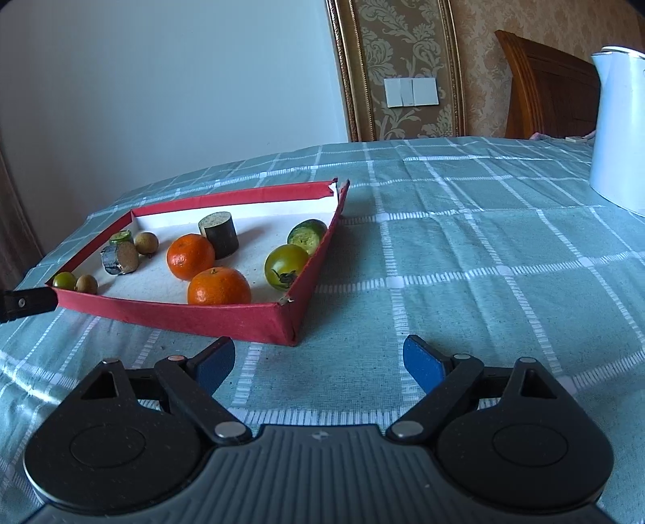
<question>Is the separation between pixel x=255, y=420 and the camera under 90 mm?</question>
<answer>No</answer>
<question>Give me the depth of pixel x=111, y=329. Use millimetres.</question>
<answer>Around 216 mm</answer>
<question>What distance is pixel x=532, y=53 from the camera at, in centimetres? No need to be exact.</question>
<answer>Around 69 cm</answer>
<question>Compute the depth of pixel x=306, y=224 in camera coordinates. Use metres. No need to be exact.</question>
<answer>Around 0.25 m</answer>
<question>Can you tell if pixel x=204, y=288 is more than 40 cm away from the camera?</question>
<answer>No</answer>
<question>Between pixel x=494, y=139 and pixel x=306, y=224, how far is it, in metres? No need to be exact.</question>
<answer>Around 0.55 m</answer>
